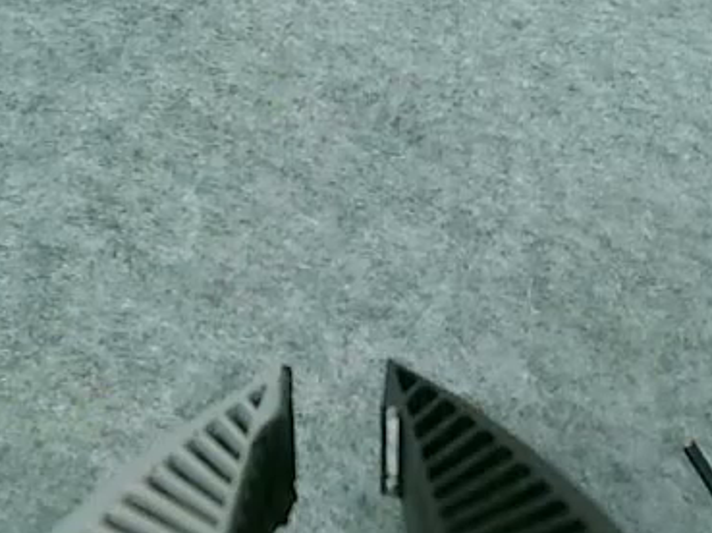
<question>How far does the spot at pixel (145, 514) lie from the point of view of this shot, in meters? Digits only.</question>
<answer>0.095</answer>
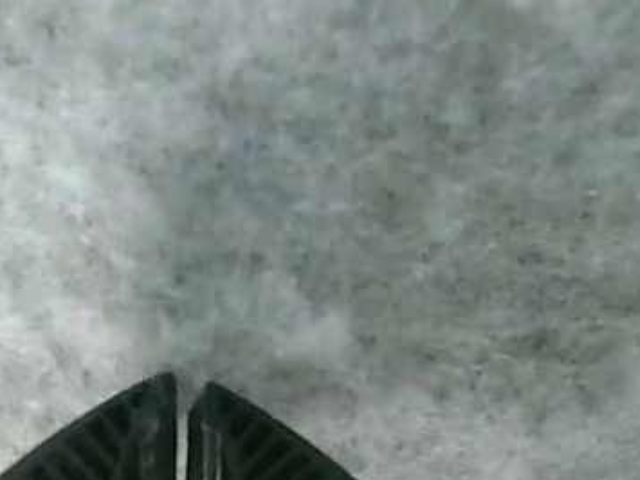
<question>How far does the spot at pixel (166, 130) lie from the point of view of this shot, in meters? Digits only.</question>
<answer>0.106</answer>
